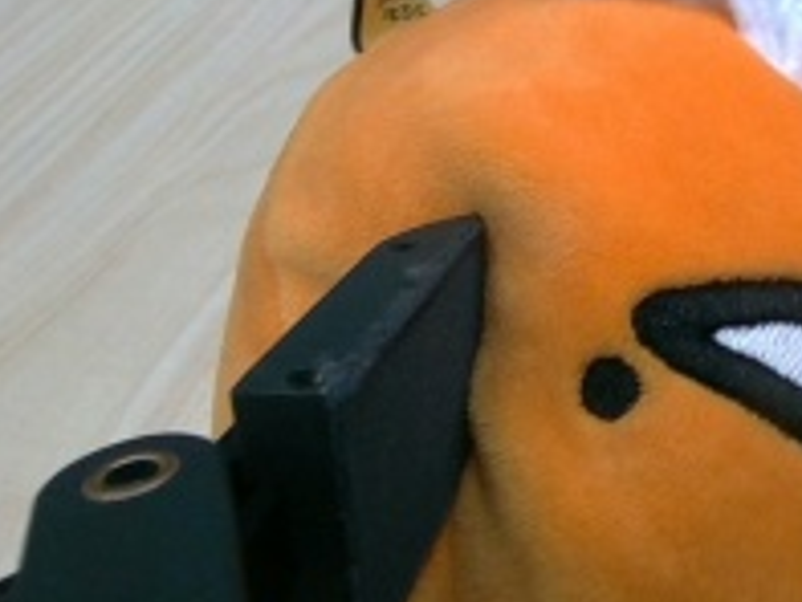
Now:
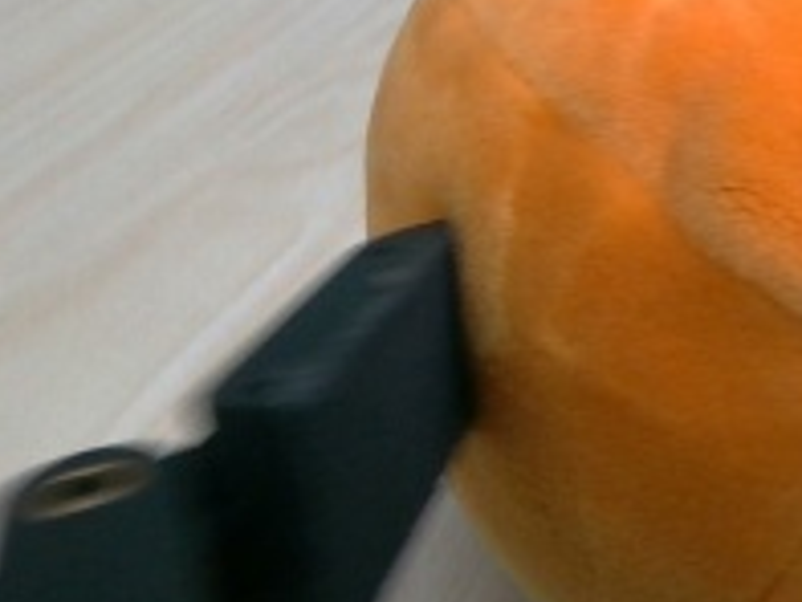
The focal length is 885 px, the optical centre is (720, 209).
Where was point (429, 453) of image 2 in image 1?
on the gripper
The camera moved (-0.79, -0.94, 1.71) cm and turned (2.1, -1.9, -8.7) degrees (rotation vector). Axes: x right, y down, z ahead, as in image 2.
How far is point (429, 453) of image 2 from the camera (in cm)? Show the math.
In image 1: it moves with the camera, so can't triangulate
Estimated depth ≈ 7.7 cm
